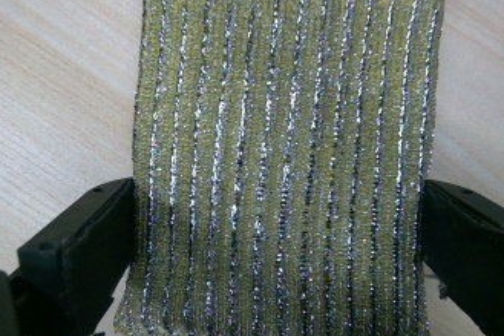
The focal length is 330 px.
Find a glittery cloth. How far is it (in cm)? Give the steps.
Location: (287, 83)
Endpoints: (136, 163), (423, 175)
Span in the image = √((423 − 136)² + (175 − 163)²) = 287 px
Physical span ≈ 7.8 cm
Depth = focal length × physical span ÷ span in the image = 330 × 7.8 ÷ 287 = 9.0 cm
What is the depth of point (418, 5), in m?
0.090
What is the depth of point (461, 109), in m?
0.108
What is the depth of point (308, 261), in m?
0.089
